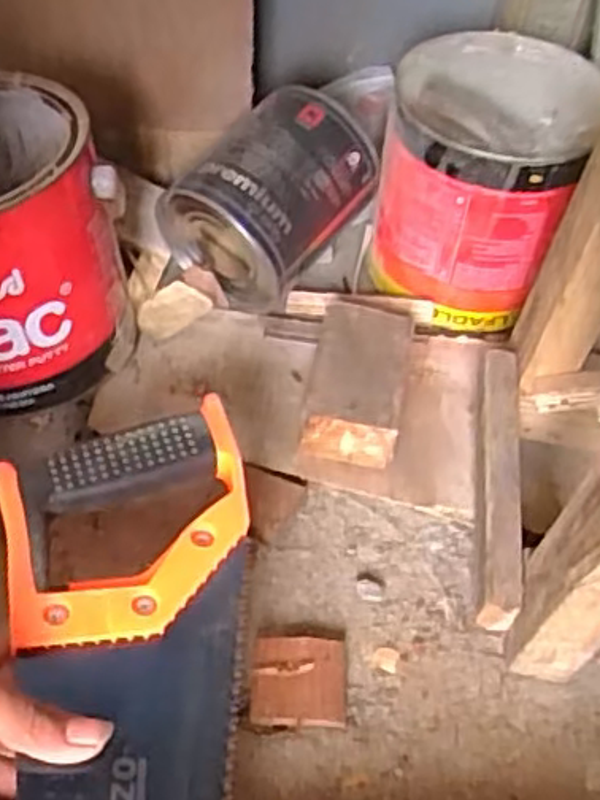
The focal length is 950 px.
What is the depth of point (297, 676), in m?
0.49
